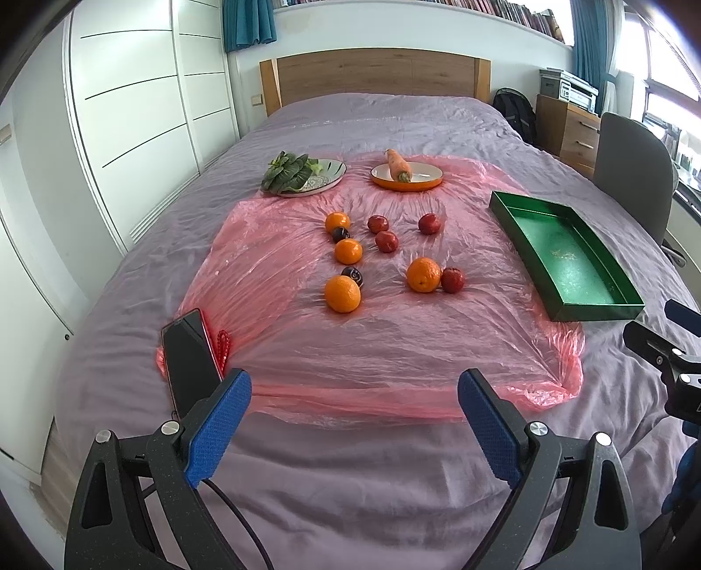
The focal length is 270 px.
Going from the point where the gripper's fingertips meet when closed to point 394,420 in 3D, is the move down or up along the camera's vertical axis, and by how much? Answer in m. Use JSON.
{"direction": "down", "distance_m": 0.075}

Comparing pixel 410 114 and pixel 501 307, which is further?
pixel 410 114

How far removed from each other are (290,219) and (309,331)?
240 mm

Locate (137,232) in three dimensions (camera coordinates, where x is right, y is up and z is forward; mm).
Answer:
(-849, 254, 798)

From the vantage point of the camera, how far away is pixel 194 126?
3.459ft

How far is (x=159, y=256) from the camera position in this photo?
1.386ft

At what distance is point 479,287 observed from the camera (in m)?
0.31

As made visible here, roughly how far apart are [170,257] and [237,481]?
1.332 ft

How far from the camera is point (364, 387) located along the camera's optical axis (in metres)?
0.24

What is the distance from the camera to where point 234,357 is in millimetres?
282

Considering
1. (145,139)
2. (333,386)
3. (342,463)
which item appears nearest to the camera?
(342,463)

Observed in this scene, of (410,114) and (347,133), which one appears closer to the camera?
(347,133)

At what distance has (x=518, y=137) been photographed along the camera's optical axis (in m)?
1.07

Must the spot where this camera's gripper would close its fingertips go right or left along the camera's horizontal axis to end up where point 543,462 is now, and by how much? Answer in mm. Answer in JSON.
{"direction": "right", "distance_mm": 53}

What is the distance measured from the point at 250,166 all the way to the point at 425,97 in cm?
113.0

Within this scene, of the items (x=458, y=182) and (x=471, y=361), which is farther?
(x=458, y=182)

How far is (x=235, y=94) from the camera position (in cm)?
140.3

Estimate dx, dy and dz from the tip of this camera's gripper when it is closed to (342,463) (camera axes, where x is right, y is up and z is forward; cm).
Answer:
(-0.7, -10.6, 6.5)

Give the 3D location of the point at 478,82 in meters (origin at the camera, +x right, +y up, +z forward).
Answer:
(0.851, 1.429, 1.221)

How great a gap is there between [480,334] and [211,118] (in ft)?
5.81

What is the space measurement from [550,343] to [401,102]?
4.718 feet

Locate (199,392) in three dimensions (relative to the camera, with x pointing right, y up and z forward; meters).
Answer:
(-0.166, -0.106, 0.248)

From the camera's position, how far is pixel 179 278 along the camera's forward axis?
0.37 meters

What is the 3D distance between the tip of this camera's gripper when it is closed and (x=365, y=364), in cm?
13.2

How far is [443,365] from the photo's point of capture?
24.7 cm

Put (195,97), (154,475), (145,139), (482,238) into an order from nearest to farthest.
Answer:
(154,475) < (482,238) < (145,139) < (195,97)

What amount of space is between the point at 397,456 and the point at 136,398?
307 mm
